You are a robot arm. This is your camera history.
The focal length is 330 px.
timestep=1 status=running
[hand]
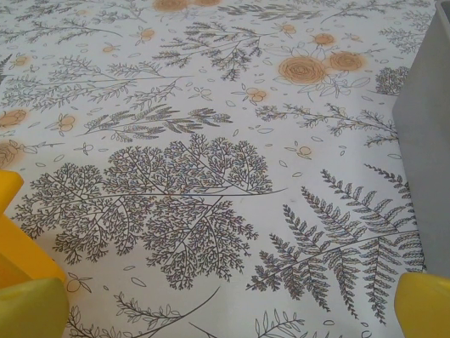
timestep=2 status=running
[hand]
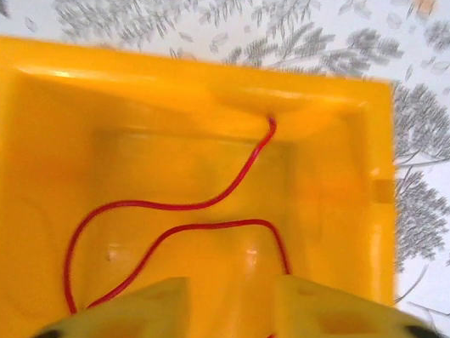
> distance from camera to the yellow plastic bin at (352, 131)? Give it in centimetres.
Depth: 10.7 centimetres.
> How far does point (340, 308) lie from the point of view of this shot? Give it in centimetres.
The camera is 7.2 centimetres from point (340, 308).
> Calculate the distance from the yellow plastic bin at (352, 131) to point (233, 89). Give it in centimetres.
I'd say 4.2 centimetres.
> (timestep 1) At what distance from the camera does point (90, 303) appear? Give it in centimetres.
Depth: 16.4 centimetres.
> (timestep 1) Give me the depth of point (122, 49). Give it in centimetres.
Maybe 30.8 centimetres.
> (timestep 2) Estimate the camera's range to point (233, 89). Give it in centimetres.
Close to 9.7 centimetres.
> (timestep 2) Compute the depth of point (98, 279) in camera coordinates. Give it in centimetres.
15.6 centimetres, roughly.
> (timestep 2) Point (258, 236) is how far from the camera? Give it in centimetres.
Approximately 16.8 centimetres.
